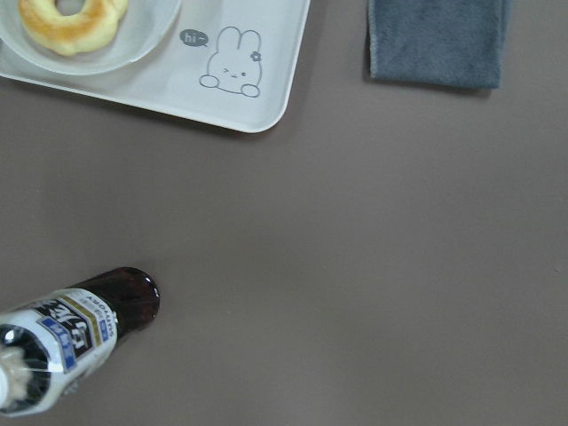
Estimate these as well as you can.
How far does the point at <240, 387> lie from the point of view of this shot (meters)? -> around 0.404 m
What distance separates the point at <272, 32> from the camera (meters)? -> around 0.397 m
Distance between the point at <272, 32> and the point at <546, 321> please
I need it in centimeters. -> around 38.6 cm
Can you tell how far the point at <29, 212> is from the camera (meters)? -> around 0.408 m
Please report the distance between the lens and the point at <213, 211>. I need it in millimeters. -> around 403 mm
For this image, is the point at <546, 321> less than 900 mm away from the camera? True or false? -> true
